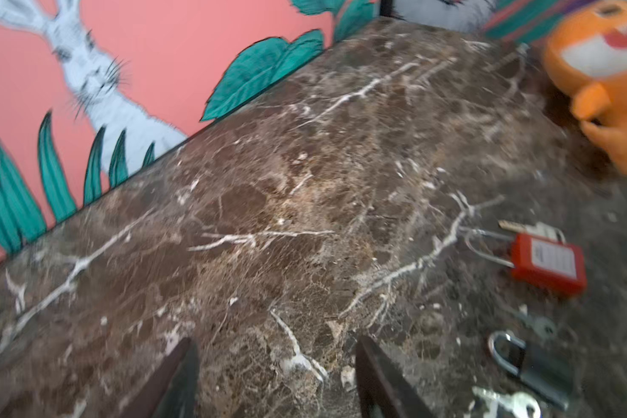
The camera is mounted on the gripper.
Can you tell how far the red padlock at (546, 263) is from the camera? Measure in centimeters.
24.9cm.
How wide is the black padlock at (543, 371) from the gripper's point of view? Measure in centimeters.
3.0cm.
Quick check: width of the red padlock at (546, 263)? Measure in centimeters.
4.1cm.
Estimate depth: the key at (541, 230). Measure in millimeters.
288mm.
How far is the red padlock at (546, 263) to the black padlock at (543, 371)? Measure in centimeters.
8.5cm.
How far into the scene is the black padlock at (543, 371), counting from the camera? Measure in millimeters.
209mm.
